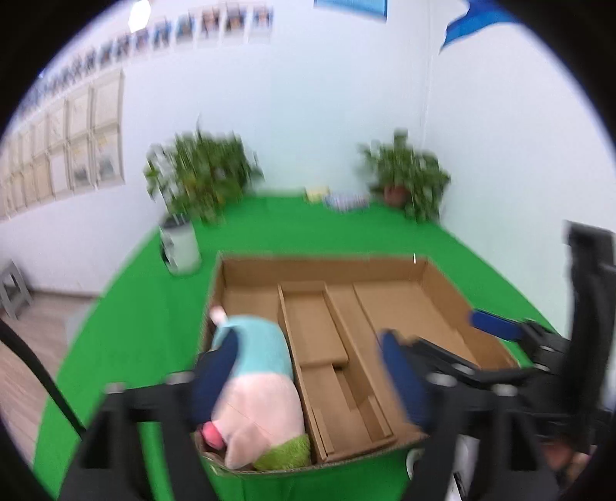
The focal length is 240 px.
Input: What's the depth to point (x=379, y=249), in inches? Return JSON.
Output: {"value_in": 28}
Input: how far away is point (x=499, y=244) from the camera in this shot
Report lengths in inches. Return JSON.
Output: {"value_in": 26}
Input: Farther one, the white mug at (x=179, y=246) or the green table cloth at (x=154, y=308)? Return JSON.
Output: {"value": "white mug"}
Input: is point (x=206, y=163) behind the shallow brown cardboard box at (x=442, y=285) depth-wise
Return JSON.
Output: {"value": true}
Input: the depth at point (x=205, y=269), in inches? Return JSON.
Output: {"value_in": 21}
